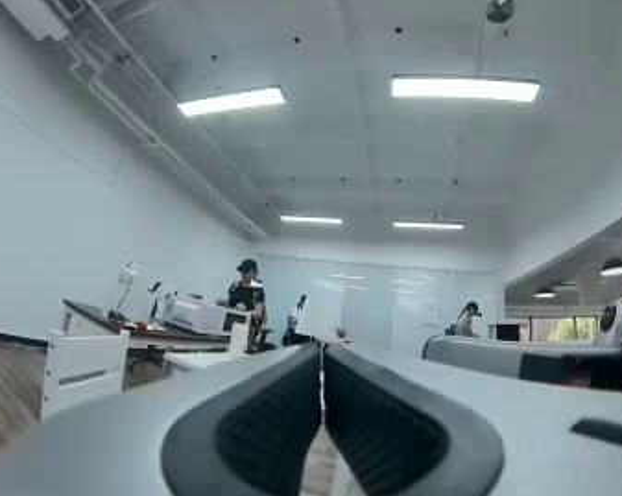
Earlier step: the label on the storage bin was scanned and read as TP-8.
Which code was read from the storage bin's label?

TP-8

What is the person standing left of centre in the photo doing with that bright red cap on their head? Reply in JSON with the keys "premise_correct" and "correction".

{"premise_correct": false, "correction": "The person's cap is dark, not bright red."}

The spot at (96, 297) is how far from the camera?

3.10 metres

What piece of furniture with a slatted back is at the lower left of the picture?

It is a white chair.

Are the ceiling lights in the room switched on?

Yes, the ceiling lights are on.

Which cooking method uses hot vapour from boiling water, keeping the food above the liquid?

Steaming

